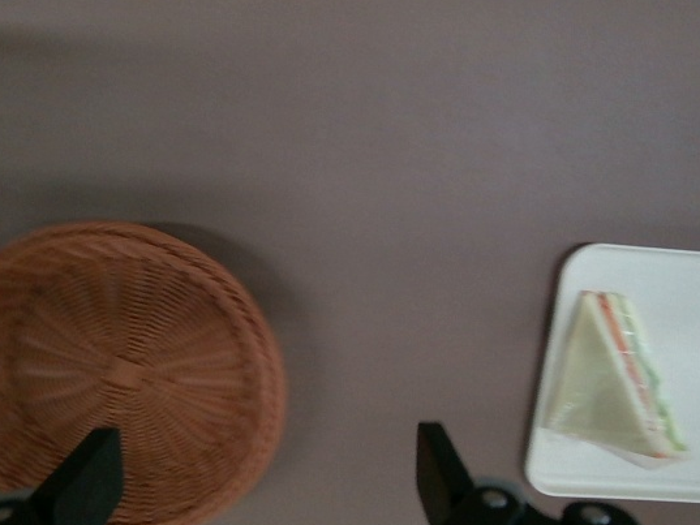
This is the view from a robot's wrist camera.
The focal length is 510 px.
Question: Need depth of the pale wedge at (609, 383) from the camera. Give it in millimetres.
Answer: 456 millimeters

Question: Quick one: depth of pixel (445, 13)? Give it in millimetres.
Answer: 427 millimeters

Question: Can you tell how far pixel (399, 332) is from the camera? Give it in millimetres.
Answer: 484 millimeters

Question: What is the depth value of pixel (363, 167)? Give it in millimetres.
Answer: 450 millimeters

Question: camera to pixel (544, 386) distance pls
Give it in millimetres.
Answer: 500 millimeters

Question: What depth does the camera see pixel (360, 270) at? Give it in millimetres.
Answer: 469 millimeters

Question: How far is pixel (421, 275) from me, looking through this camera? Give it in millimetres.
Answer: 473 millimeters

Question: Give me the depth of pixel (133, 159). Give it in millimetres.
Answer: 436 millimeters

